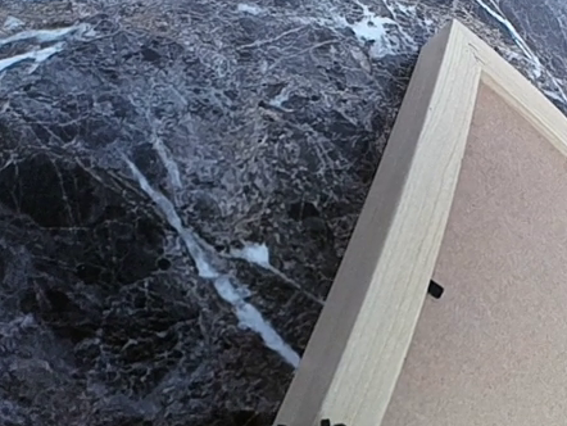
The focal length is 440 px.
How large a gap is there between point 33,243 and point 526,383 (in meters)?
0.162

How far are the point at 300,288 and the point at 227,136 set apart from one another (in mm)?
53

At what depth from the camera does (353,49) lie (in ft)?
0.552

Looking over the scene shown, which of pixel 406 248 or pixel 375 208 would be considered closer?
pixel 406 248

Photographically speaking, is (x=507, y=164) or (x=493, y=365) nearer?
(x=493, y=365)

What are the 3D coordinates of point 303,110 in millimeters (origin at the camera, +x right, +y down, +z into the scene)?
(7, -36, 151)

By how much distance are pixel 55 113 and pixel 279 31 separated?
0.086m

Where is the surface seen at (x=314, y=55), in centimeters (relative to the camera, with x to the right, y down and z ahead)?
(1.2, -6.0, 16.0)

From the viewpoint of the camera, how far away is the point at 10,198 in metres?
0.108

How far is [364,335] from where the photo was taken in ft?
0.335

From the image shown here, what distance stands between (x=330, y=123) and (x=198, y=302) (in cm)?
7.7

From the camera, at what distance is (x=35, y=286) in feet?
0.345

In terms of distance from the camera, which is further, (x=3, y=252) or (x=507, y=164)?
(x=507, y=164)

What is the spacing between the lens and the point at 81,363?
0.104 m

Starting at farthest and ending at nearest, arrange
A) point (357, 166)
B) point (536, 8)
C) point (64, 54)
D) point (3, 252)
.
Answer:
point (536, 8) → point (357, 166) → point (64, 54) → point (3, 252)

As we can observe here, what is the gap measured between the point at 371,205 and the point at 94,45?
4.16 inches

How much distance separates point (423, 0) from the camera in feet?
0.646

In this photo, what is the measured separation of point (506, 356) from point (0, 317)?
154mm

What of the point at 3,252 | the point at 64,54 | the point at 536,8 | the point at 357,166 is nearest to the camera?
the point at 3,252

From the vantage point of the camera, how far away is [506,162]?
15.4 cm

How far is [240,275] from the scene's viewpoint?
0.127 meters

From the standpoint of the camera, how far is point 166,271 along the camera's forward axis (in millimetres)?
120

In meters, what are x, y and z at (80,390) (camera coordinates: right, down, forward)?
(-0.054, 0.047, 0.102)
